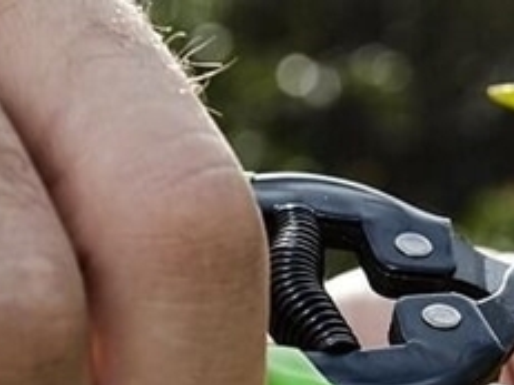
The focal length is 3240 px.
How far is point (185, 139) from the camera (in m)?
0.570
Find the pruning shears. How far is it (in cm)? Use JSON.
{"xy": [452, 308], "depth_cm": 68.5}
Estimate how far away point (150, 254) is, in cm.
56.4
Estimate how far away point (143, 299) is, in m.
0.565
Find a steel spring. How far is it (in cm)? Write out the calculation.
Location: (303, 285)
Endpoints: (285, 205), (319, 350)
Apparent size = √((319 − 285)² + (350 − 205)²) = 149 px
True size ≈ 3.1 cm
Depth = focal length × true size ÷ apparent size = 3240 × 3.1 ÷ 149 = 67.4 cm
